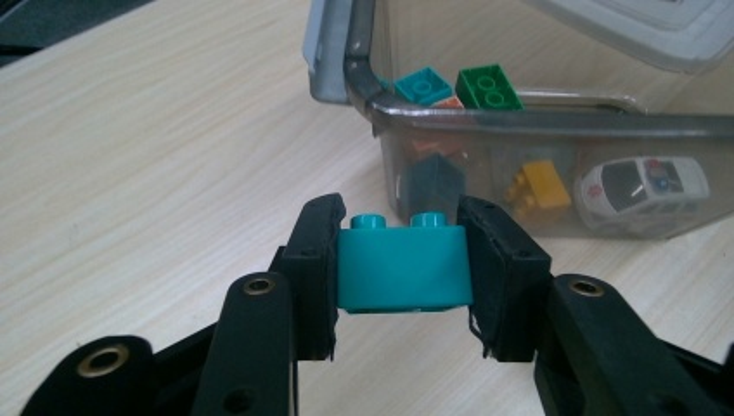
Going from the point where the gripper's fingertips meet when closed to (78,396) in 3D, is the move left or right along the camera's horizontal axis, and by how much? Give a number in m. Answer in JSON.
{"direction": "left", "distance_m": 0.049}

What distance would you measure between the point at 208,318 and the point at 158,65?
0.246m

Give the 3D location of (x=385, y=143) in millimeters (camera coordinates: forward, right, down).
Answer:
(179, 9, -31)

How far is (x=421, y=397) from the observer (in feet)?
0.676

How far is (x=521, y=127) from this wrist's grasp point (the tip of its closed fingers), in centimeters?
5.9

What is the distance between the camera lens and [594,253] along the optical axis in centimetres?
24.0

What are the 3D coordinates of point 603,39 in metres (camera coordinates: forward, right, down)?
(0.329, 0.209, -0.150)

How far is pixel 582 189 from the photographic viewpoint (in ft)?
0.629

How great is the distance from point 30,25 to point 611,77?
1877 millimetres

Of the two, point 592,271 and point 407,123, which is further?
point 592,271

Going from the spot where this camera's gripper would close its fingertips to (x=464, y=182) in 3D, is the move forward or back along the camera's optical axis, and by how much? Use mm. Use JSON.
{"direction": "forward", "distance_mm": 74}

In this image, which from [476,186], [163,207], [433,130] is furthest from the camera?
[163,207]

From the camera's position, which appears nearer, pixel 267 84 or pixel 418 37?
pixel 267 84

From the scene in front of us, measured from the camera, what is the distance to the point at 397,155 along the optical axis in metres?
0.175

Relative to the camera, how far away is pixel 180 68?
33.8 cm

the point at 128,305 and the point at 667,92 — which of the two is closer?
the point at 128,305

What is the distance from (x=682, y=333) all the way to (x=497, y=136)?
18.8cm

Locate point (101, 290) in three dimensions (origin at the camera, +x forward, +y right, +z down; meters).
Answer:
(0.242, -0.173, 0.053)

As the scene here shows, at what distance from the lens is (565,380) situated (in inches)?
2.68

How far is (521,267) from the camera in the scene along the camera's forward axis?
7.5cm

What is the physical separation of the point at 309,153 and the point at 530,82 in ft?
0.635

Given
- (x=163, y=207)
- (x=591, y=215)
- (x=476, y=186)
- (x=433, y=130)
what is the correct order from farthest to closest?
(x=163, y=207) → (x=591, y=215) → (x=476, y=186) → (x=433, y=130)

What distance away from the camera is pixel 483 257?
0.087 meters

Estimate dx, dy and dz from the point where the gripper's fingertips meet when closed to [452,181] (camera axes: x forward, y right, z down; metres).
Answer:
(0.074, 0.033, -0.021)

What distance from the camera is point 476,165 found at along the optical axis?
173mm

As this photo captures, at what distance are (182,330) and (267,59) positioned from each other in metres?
0.237

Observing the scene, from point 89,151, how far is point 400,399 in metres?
0.297
